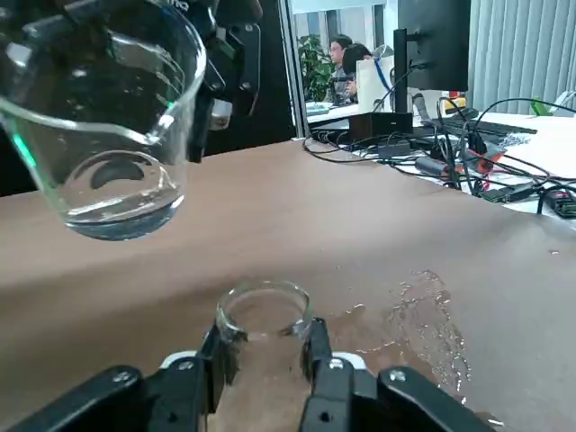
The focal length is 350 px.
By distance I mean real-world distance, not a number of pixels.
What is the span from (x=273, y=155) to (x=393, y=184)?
1.794 feet

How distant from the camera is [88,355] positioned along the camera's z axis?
34.2cm

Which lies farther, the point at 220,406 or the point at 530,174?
the point at 530,174

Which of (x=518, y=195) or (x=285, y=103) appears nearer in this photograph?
(x=518, y=195)

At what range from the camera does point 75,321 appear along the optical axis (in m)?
0.399

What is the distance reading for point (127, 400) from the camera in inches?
3.92

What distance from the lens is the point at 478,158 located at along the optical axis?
715 mm

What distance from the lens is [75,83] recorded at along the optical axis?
8.38 inches

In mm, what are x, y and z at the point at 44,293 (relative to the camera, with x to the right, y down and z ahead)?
(-335, 105, 473)

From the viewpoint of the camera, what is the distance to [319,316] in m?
0.349

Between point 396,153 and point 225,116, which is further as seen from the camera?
point 396,153

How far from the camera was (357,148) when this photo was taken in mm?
1037

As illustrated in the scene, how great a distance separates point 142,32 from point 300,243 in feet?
1.158

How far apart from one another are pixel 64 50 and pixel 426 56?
110.5 cm

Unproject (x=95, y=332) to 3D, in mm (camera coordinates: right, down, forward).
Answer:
(-210, 125, 375)

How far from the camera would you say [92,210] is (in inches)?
8.26

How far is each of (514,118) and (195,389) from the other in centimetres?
132.3

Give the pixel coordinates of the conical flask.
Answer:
(264, 326)
